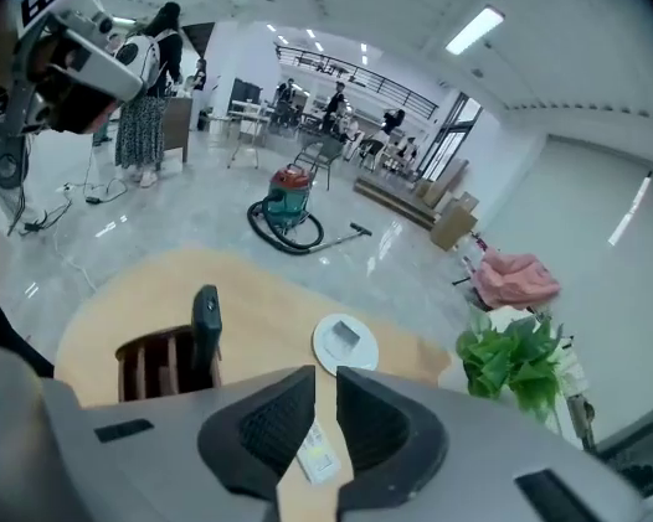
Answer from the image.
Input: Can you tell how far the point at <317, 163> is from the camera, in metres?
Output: approx. 2.30 m
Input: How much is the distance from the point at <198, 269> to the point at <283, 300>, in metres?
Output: approx. 0.21 m
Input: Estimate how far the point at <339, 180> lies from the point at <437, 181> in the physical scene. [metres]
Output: approx. 2.35 m
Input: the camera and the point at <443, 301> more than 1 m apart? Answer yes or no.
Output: yes
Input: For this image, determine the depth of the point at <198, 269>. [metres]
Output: approx. 0.38 m
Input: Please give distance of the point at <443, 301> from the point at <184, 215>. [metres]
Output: approx. 2.32 m
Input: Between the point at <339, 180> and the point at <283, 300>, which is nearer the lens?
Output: the point at <283, 300>
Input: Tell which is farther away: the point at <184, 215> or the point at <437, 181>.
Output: the point at <437, 181>
